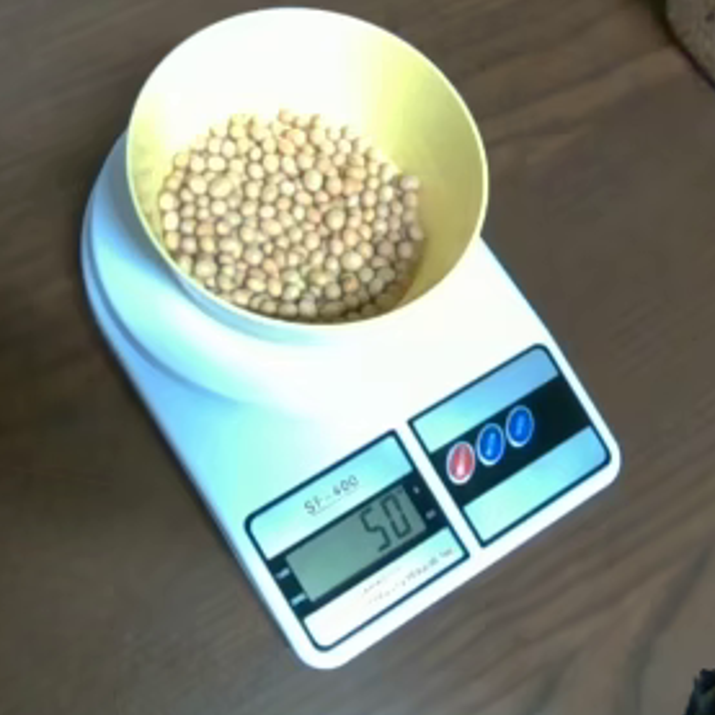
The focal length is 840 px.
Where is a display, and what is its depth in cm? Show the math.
Pixel: (378, 525)
Endpoints: (297, 580), (414, 505)
Size in the image = sqrt((414 - 297)**2 + (580 - 505)**2) = 139 px
True size ~ 5.2 cm
Depth = focal length * true size / size in the image = 840 * 5.2 / 139 = 31.4 cm
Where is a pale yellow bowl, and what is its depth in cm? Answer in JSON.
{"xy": [298, 60], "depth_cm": 30.3}
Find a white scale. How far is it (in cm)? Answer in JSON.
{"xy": [385, 450], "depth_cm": 31.3}
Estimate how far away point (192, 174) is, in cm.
30.3
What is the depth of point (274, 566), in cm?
29.7
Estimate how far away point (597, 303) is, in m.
0.368
